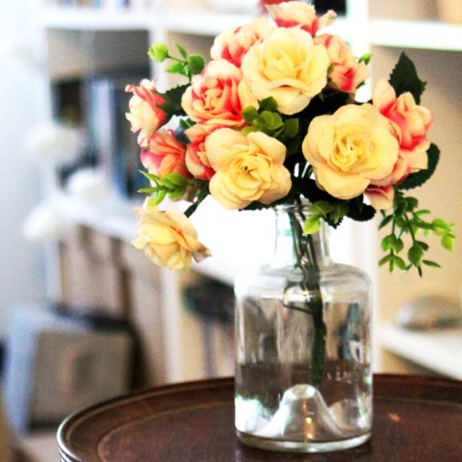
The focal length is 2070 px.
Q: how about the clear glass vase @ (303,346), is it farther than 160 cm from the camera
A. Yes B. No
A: B.
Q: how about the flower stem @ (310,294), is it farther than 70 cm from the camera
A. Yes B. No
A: A.
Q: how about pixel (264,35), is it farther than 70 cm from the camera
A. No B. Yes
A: B.
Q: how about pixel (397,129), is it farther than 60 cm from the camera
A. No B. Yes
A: B.
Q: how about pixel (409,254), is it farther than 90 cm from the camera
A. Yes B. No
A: A.
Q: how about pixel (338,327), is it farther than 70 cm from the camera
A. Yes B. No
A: A.
